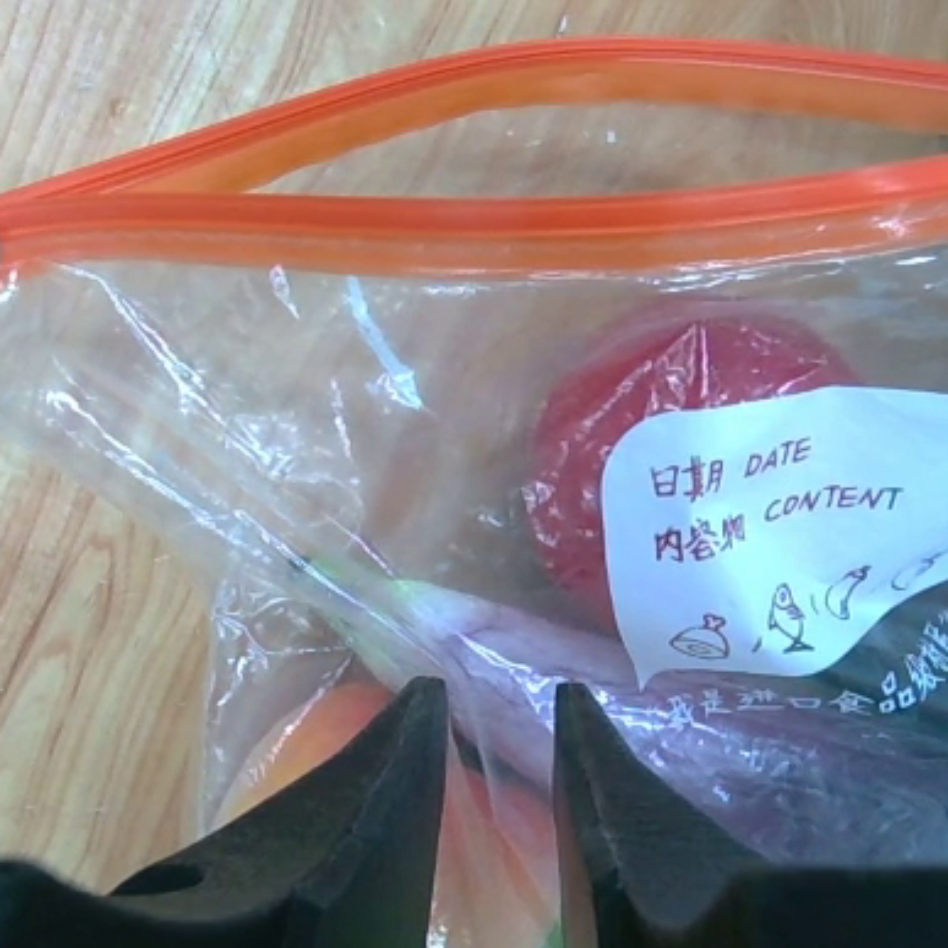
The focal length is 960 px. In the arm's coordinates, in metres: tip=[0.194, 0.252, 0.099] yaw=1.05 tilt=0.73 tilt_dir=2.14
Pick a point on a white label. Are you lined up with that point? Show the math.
White label: pixel (772, 525)
Where the gripper would land if lowered vertically: (452, 663)
Offset right in the picture ≈ 0.043 m
Offset up in the picture ≈ 0.028 m
Picture right, in the arm's axes = (cos(yaw), sin(yaw)) = (cos(1.05), sin(1.05)) = (0.498, 0.867)
Picture up, in the arm's axes = (-sin(yaw), cos(yaw)) = (-0.867, 0.498)
Move = offset right · picture right + offset up · picture up = 0.043 · (0.498, 0.867) + 0.028 · (-0.867, 0.498) = (-0.003, 0.051) m
Target = tip + move = (0.194, 0.252) + (-0.003, 0.051) = (0.191, 0.303) m
Length of the move = √((-0.003)² + 0.051²) = 0.051 m
Lined up (within 0.02 m)? 0.051 ≥ 0.02, so no
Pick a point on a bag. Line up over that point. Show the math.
Bag: pixel (635, 368)
Where the gripper would land if lowered vertically: (452, 663)
Offset right in the picture ≈ 0.027 m
Offset up in the picture ≈ 0.051 m
Picture right, in the arm's axes = (cos(yaw), sin(yaw)) = (cos(1.05), sin(1.05)) = (0.498, 0.867)
Picture up, in the arm's axes = (-sin(yaw), cos(yaw)) = (-0.867, 0.498)
Move = offset right · picture right + offset up · picture up = 0.027 · (0.498, 0.867) + 0.051 · (-0.867, 0.498) = (-0.031, 0.049) m
Target = tip + move = (0.194, 0.252) + (-0.031, 0.049) = (0.163, 0.301) m
Length of the move = √((-0.031)² + 0.049²) = 0.058 m
Lined up before moving (within 0.02 m)? 0.058 ≥ 0.02, so no
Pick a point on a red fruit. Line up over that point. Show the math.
Red fruit: pixel (718, 356)
Where the gripper would land if lowered vertically: (452, 663)
Offset right in the picture ≈ 0.037 m
Offset up in the picture ≈ 0.054 m
Picture right, in the arm's axes = (cos(yaw), sin(yaw)) = (cos(1.05), sin(1.05)) = (0.498, 0.867)
Picture up, in the arm's axes = (-sin(yaw), cos(yaw)) = (-0.867, 0.498)
Move = offset right · picture right + offset up · picture up = 0.037 · (0.498, 0.867) + 0.054 · (-0.867, 0.498) = (-0.028, 0.059) m
Target = tip + move = (0.194, 0.252) + (-0.028, 0.059) = (0.166, 0.311) m
Length of the move = √((-0.028)² + 0.059²) = 0.065 m
Lined up before moving (within 0.02 m)? 0.065 ≥ 0.02, so no
